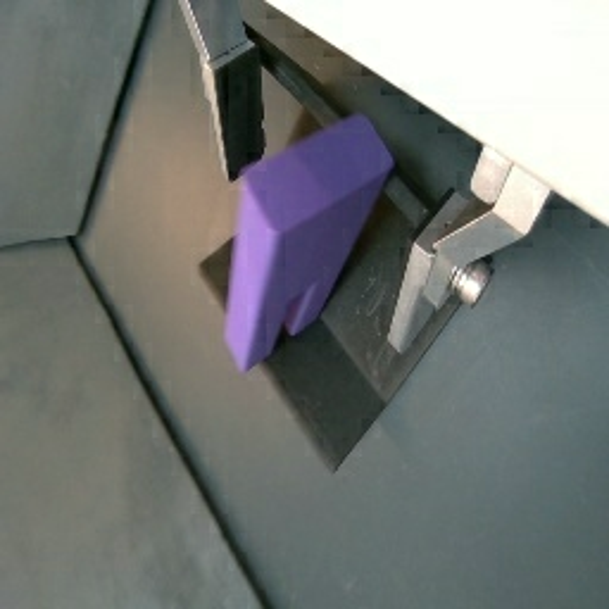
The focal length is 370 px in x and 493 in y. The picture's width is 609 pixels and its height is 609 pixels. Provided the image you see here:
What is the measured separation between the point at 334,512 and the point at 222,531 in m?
0.094

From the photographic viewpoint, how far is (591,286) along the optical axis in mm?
157

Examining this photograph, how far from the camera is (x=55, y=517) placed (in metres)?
0.273

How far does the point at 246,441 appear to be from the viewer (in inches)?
10.43

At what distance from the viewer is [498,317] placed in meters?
0.177

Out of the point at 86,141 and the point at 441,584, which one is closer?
the point at 441,584

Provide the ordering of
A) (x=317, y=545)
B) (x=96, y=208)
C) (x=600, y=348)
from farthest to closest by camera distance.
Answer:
(x=96, y=208) → (x=317, y=545) → (x=600, y=348)

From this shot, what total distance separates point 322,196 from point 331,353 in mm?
103

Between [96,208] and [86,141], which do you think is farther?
[96,208]

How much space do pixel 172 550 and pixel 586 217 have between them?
0.290 meters

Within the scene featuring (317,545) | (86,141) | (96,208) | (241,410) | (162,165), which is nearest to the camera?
(317,545)

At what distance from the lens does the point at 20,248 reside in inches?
13.95

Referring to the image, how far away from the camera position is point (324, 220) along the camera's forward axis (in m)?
0.124

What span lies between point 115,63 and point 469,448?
31.9 cm

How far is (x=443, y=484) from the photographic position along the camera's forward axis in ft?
0.643

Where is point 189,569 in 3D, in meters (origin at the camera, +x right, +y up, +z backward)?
(-0.078, -0.143, -0.263)

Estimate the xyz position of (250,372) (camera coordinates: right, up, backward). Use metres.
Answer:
(-0.032, -0.035, -0.258)

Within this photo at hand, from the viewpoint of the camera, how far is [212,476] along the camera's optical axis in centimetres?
28.5

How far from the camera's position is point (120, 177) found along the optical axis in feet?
1.035

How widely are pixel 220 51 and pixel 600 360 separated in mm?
183

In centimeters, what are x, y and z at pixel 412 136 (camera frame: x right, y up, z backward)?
(5.9, 6.5, -19.0)

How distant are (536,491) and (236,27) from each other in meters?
0.201
